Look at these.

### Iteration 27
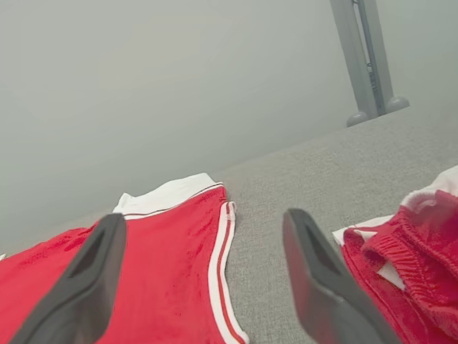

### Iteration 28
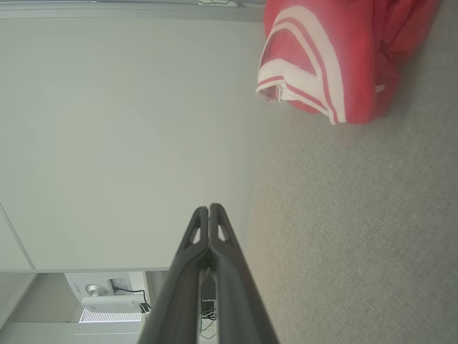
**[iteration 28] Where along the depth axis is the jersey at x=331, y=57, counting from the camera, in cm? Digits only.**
15.9

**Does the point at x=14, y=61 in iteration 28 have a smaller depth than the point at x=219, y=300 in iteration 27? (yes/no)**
No

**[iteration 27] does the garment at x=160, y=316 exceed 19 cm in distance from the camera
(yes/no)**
Yes

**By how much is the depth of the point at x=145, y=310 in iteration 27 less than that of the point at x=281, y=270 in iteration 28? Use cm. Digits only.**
4.8

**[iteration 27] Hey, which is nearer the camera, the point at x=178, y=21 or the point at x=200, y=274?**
point at x=200, y=274

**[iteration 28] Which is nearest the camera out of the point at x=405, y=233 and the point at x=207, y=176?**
point at x=405, y=233

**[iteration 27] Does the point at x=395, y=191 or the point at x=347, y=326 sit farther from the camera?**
point at x=395, y=191

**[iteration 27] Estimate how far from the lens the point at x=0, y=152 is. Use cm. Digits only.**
76.2

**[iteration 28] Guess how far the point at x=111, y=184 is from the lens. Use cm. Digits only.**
76.9

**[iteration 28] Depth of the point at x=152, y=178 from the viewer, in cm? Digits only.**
78.2

